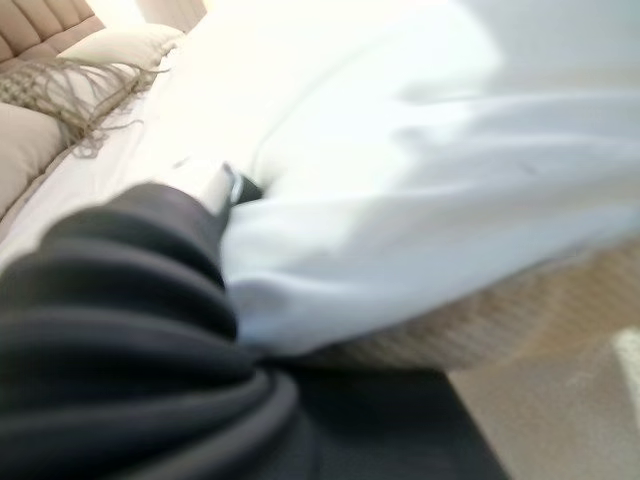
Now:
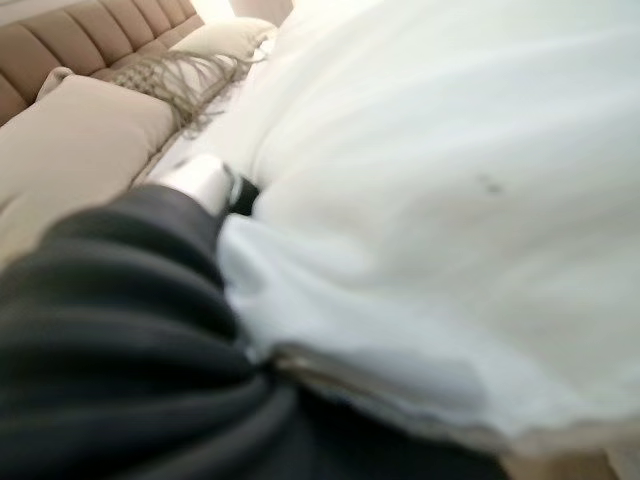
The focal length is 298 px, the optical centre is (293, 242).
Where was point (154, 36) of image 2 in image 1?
[41, 39]
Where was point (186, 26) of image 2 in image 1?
[81, 29]
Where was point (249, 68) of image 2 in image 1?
[154, 78]
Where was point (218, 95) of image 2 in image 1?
[117, 108]
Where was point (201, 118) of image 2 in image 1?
[95, 134]
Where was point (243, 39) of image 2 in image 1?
[147, 47]
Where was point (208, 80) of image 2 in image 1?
[103, 91]
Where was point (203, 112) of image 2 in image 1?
[98, 127]
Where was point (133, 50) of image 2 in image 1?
[14, 55]
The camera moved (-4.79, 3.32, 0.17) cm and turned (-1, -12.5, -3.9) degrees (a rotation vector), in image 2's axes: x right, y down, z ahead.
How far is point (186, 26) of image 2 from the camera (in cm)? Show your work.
In image 1: (81, 29)
Lens distortion: small
With the camera's turn undone = (81, 29) rotated by (1, 12.5, 3.9) degrees = (178, 35)
Parallax in y = 35 - 26 = 9 px, too small to triangulate
Depth by eye ≈ 155.2 cm
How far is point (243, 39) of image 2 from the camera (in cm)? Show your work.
In image 1: (147, 47)
Lens distortion: small
With the camera's turn undone = (147, 47) rotated by (1, 12.5, 3.9) degrees = (232, 47)
Parallax in x = 232 - 243 = -11 px
Pixels from centre = 232 - 293 = -61 px
Depth = (focal length · move right - pixels from centre · move ahead) / parallax = (298 · (-4.79) - (-61) · 0.17) / (-11) = (-1427.42 - (-10.37)) / (-11) = -1417.05 / (-11) = 128.8 cm
